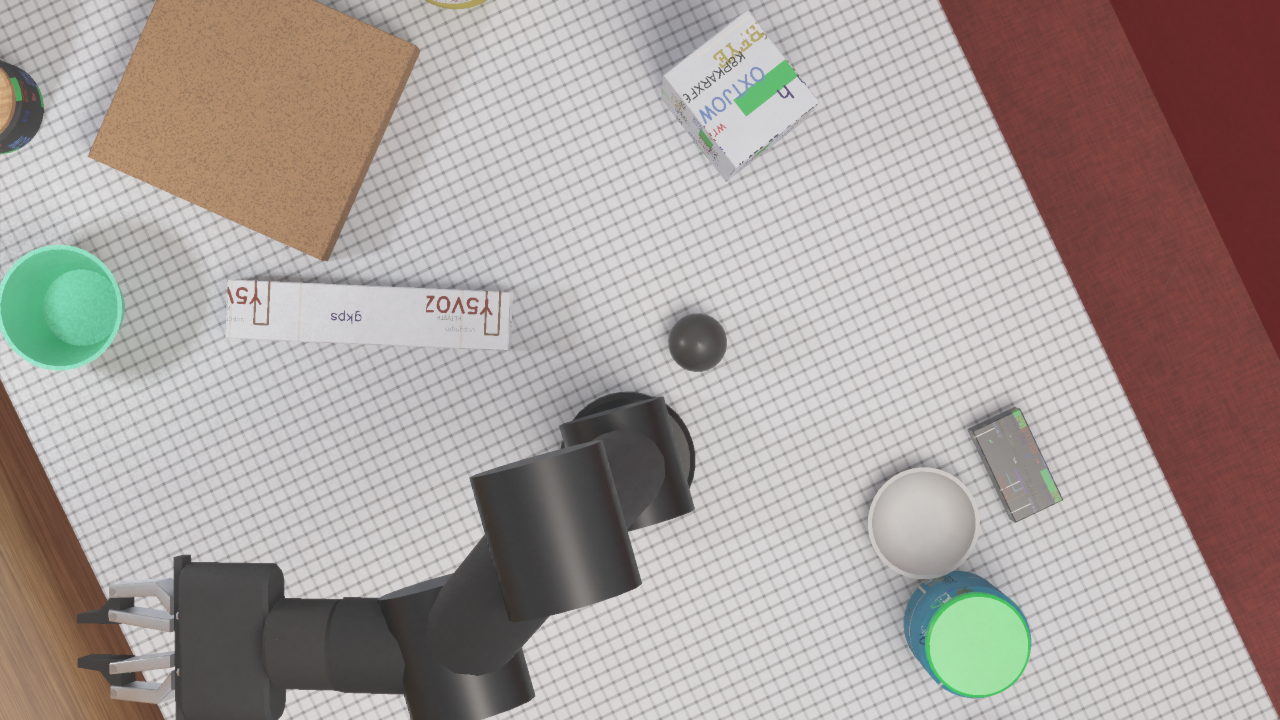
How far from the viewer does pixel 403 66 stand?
6.471 ft

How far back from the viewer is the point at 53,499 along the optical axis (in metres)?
2.15

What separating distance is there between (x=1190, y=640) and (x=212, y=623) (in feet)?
2.48

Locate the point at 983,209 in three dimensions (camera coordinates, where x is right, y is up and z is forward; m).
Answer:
(0.251, 0.110, 2.017)

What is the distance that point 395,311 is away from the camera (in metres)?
1.98

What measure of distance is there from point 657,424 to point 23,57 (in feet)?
1.80

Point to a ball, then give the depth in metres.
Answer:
(697,342), 1.976 metres

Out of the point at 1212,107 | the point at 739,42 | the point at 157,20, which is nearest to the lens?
the point at 739,42

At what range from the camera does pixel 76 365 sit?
6.354ft

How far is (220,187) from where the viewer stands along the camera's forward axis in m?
1.97

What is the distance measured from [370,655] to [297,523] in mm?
413

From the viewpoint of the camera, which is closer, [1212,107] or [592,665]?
[592,665]

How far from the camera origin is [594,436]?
187.8 centimetres

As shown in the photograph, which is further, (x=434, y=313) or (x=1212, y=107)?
(x=1212, y=107)

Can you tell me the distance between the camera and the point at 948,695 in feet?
6.64

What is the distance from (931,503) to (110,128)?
65.2 centimetres

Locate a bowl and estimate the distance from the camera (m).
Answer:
(923, 523), 2.018 m

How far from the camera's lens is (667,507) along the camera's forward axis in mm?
1881

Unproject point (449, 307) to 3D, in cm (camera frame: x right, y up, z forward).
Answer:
(-13.7, 3.8, 198.4)
